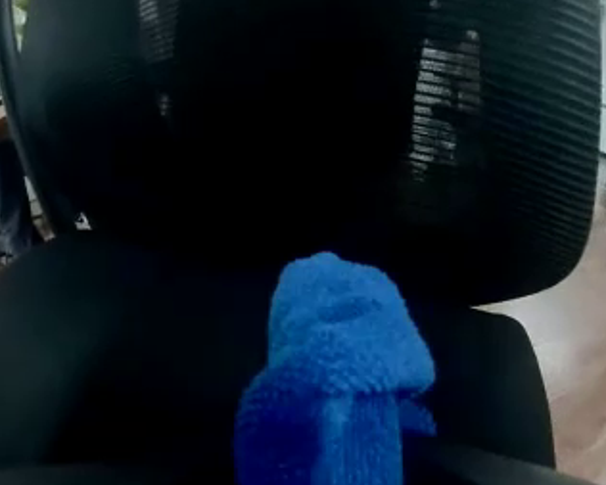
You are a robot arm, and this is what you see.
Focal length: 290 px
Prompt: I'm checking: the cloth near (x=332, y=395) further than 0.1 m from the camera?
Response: no

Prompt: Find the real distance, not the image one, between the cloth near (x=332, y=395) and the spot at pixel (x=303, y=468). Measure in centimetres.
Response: 2.0 cm

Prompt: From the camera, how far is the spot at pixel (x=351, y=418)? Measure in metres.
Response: 0.060 m

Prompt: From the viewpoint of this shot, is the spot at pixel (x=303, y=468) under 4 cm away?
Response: no

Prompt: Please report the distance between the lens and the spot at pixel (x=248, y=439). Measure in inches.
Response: 2.5 in

